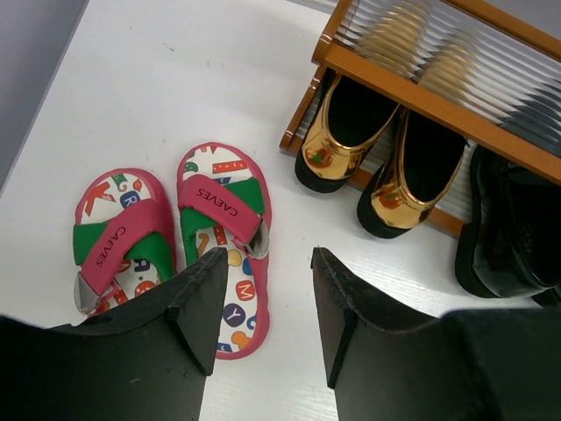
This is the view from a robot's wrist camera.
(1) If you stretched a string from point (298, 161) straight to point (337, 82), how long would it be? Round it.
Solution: 0.10 m.
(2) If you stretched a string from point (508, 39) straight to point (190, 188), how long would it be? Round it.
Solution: 0.36 m.
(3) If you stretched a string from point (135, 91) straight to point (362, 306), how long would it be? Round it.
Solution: 0.47 m.
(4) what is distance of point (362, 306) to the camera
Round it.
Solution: 0.08 m.
